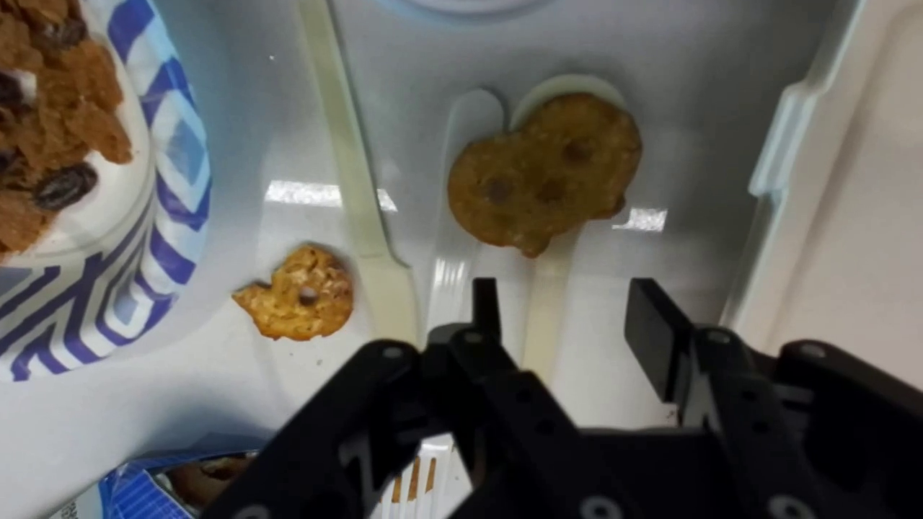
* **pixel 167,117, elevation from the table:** 3.7 cm.
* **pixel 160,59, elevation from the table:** 3.6 cm.
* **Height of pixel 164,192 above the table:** 3.6 cm.
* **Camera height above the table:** 16.7 cm.
